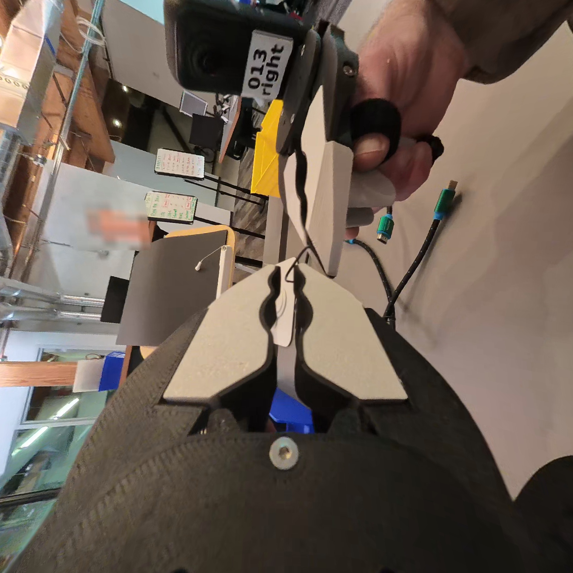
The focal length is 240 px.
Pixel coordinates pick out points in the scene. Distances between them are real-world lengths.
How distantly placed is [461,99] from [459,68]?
168 mm

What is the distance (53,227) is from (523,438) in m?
5.393

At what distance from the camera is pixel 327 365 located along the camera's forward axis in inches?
2.81

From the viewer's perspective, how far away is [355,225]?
0.164 meters

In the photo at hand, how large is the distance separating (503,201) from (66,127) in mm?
5748

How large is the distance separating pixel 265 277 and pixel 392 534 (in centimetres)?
9.0

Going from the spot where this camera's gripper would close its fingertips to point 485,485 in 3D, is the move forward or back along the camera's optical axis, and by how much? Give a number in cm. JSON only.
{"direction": "back", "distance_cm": 9.5}

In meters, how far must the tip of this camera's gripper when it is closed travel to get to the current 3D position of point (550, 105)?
0.288

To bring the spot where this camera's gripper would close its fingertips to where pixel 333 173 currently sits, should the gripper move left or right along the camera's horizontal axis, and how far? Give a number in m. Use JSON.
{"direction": "right", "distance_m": 0.022}

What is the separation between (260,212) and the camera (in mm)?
3507

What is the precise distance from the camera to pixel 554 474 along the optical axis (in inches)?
6.74

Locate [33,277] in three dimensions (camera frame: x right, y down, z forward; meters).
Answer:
(-3.796, -0.128, 3.612)

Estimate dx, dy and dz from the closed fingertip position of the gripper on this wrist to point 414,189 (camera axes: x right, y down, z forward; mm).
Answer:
(96, -63, 39)

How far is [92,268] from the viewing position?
12.949ft

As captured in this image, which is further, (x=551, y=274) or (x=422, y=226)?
(x=422, y=226)

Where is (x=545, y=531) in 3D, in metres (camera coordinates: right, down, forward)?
(0.182, 0.172, 0.169)

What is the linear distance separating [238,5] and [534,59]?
0.282 m

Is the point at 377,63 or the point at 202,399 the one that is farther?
the point at 377,63

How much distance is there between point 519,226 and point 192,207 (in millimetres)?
1725

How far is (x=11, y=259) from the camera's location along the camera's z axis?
2760mm

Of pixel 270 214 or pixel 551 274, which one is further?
pixel 270 214

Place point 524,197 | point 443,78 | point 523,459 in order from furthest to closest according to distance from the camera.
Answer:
1. point 524,197
2. point 523,459
3. point 443,78

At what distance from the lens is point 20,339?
3.029 m

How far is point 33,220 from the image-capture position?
3.442 metres

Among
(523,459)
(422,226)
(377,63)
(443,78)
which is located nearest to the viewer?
(377,63)

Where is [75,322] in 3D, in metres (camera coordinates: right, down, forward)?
(-3.295, 0.556, 3.746)

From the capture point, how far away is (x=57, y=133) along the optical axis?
3916 millimetres
